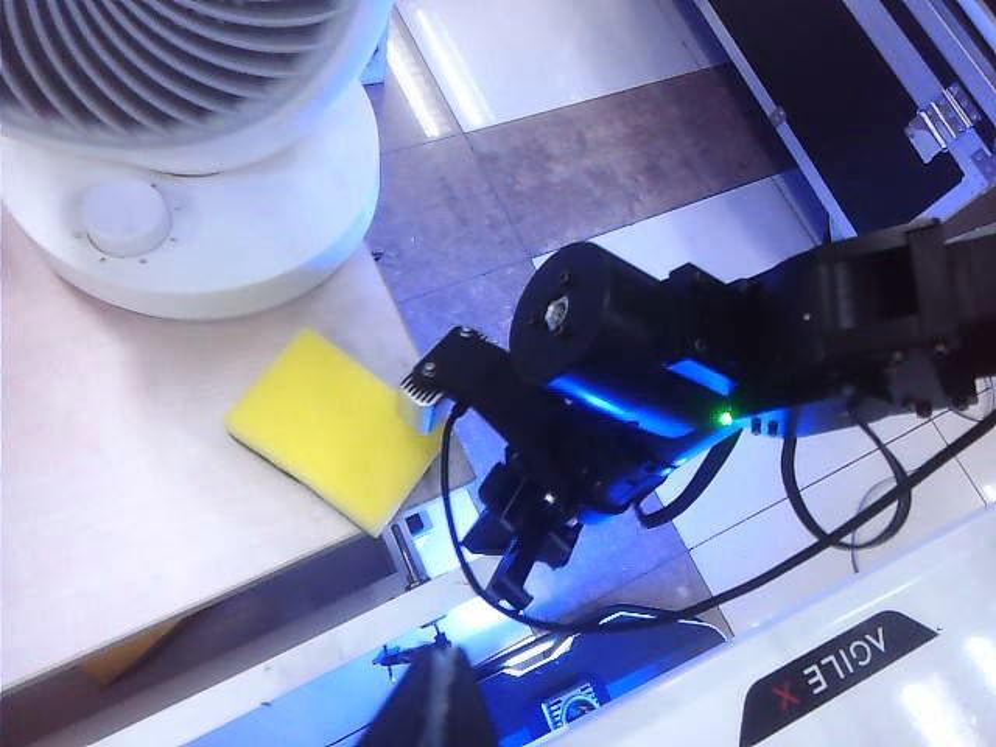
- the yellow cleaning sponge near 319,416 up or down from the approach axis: Down.
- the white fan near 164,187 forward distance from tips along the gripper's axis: 31.6 cm.
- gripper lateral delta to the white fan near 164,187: Left: 18.0 cm.
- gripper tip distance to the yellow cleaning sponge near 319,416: 29.3 cm.
